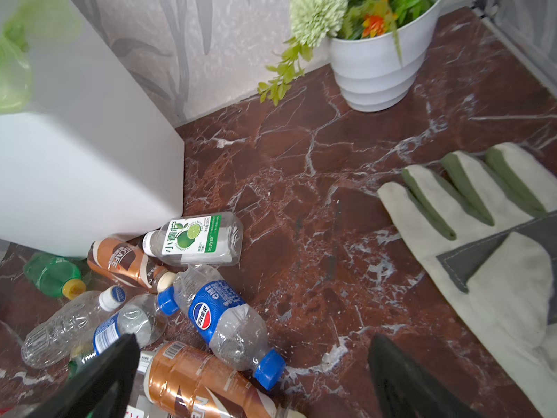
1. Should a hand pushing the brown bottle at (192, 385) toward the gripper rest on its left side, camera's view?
Yes.
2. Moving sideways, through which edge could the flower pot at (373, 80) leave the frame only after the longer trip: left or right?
Left.
